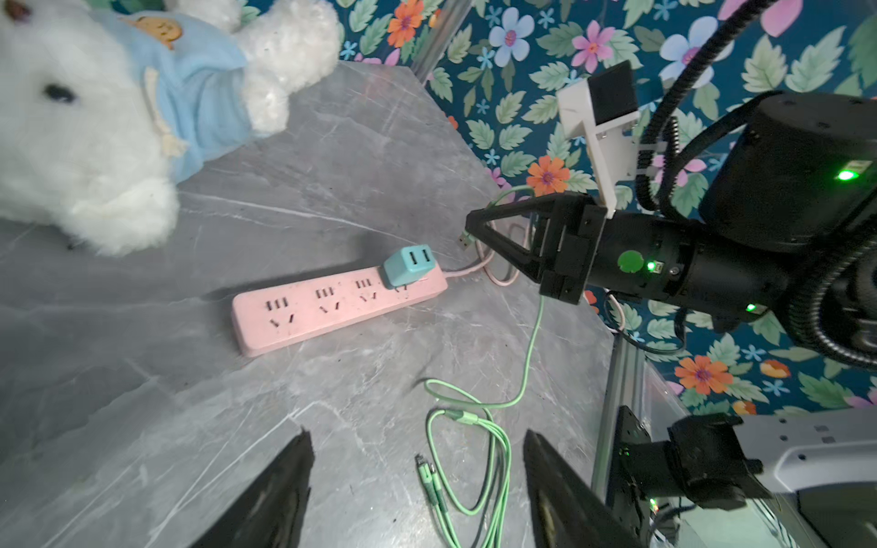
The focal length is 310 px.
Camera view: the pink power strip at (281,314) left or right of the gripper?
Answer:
Left.
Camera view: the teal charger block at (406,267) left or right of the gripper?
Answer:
Left.
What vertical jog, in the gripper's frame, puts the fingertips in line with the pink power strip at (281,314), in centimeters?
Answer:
Go 5.1 centimeters down.
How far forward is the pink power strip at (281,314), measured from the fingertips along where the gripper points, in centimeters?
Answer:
Around 14.7 centimeters forward.
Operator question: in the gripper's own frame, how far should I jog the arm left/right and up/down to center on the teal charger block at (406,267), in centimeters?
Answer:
Go 1.7 centimeters left and 3.8 centimeters down.
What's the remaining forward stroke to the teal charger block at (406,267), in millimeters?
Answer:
203 millimeters forward.
